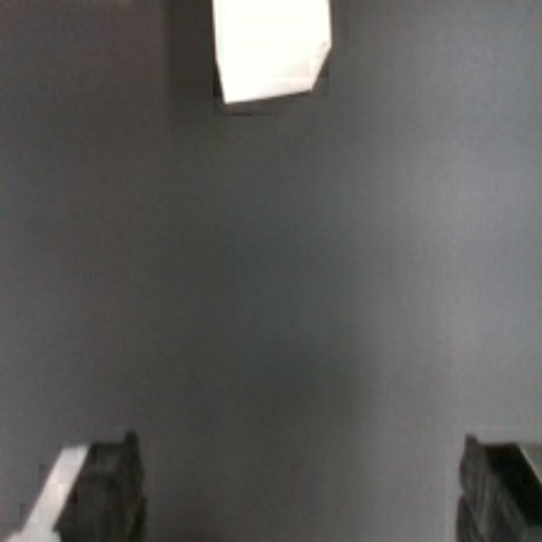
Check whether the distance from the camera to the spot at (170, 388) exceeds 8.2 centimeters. yes
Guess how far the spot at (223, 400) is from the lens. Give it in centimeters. Roughly 13.4 centimeters from the viewpoint.
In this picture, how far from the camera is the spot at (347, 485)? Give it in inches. The spot at (347, 485) sits about 5.4 inches away.
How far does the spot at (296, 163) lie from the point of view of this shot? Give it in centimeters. About 13.3 centimeters.
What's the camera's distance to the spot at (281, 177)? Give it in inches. Maybe 5.2 inches.
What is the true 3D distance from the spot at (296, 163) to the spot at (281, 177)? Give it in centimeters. Straight line: 0.6 centimeters.
